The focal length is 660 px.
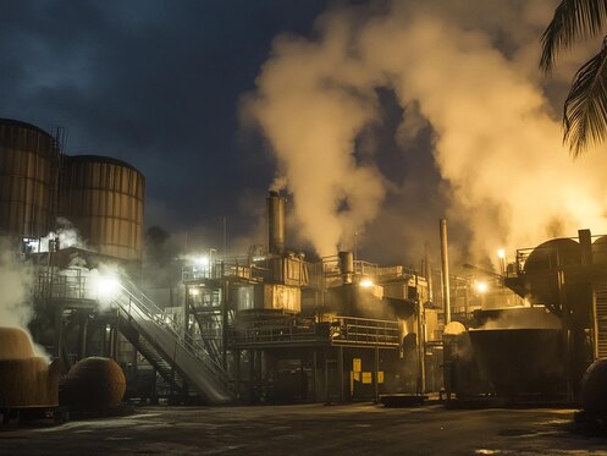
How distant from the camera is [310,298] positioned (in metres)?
44.0

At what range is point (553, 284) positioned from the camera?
2915cm

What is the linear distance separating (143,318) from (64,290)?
486cm

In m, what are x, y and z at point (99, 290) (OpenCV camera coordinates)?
(-11.88, 3.63, 38.42)

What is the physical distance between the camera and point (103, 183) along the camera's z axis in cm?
5220

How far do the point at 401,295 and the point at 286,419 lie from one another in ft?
84.3

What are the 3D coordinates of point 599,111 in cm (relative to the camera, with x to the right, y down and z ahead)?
(430, -169, 959)

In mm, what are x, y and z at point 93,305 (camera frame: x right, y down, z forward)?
(-11072, 4056, 34760)

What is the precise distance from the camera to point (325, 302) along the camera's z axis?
42.8m

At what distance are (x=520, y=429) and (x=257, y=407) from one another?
15227 millimetres

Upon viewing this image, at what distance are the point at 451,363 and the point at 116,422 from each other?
1503 cm

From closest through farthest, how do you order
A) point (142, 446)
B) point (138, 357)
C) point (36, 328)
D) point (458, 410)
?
point (142, 446), point (458, 410), point (36, 328), point (138, 357)

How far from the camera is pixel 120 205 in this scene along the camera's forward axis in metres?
52.7

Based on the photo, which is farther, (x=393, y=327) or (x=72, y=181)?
(x=72, y=181)

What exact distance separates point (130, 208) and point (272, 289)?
1921cm

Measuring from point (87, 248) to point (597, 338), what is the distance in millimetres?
36766

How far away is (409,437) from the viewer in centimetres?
1454

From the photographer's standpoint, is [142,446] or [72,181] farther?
[72,181]

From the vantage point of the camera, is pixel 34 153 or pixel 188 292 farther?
pixel 34 153

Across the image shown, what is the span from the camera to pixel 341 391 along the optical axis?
3173cm

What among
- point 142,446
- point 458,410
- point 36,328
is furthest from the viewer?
point 36,328

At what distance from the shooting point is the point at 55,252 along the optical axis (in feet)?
127

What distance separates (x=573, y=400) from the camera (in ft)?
82.2
